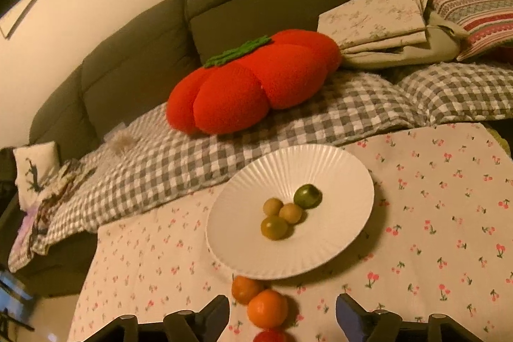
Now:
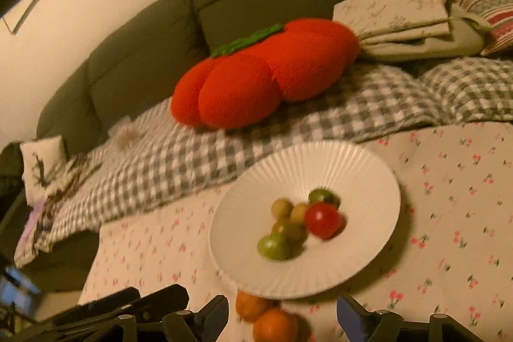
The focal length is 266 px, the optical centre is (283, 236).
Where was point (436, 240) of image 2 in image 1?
[408, 228]
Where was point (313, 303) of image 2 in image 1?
[300, 285]
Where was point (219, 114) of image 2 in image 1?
[213, 120]
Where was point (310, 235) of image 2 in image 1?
[296, 225]
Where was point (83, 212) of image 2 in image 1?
[80, 214]
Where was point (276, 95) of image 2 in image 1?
[265, 102]
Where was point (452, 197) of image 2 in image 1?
[423, 191]
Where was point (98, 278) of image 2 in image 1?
[98, 276]
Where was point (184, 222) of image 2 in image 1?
[180, 220]
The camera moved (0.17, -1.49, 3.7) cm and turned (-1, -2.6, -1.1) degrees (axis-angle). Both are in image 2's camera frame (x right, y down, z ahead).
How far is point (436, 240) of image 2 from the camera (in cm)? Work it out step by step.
Same point in image 1: (408, 228)
Lens distortion: too large to triangulate
Depth ≈ 23.5 cm
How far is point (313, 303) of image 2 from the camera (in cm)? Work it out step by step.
Same point in image 1: (300, 285)
Lens distortion: small
With the camera's turn undone = (300, 285) rotated by (1, 2.6, 1.1) degrees = (311, 281)
Disparity in y = 281 - 303 = -22 px
Pixels from centre = 281 - 236 = 45 px
Depth = (focal length · move down - pixels from centre · move ahead) / disparity = (266 · (-1.49) - 45 · 3.7) / (-22) = (-396.34 - 166.5) / (-22) = -562.84 / (-22) = 25.6 cm
